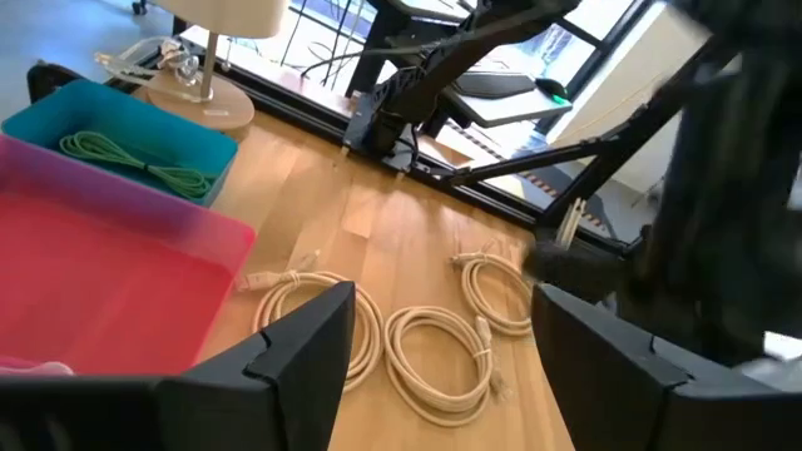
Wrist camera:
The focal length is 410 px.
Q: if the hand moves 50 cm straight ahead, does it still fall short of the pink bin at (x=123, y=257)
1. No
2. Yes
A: 1.
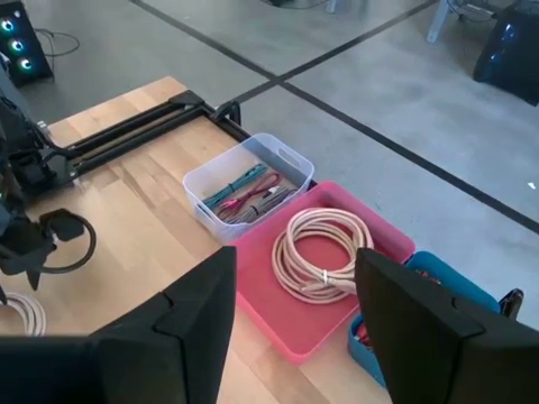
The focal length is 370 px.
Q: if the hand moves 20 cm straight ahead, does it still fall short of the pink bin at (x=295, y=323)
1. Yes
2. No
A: 1.
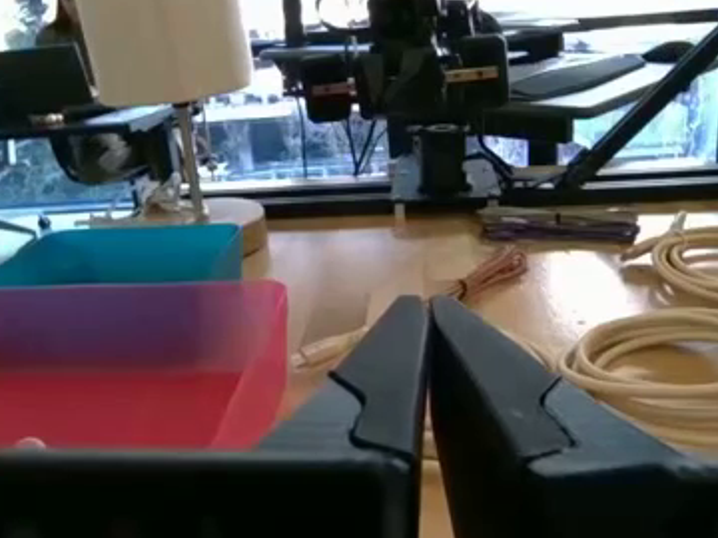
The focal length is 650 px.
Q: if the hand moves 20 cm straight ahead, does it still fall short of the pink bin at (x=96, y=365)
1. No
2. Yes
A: 2.
